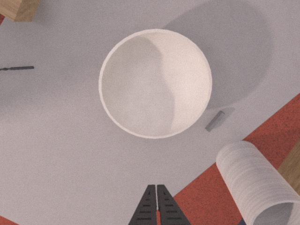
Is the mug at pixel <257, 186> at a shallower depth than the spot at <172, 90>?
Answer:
yes
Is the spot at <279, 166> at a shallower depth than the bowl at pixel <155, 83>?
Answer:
no
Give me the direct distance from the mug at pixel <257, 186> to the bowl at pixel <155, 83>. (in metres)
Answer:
0.167
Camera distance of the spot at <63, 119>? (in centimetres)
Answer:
28.3
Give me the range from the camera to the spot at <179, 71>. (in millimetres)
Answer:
256
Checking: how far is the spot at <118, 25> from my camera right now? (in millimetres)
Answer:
237
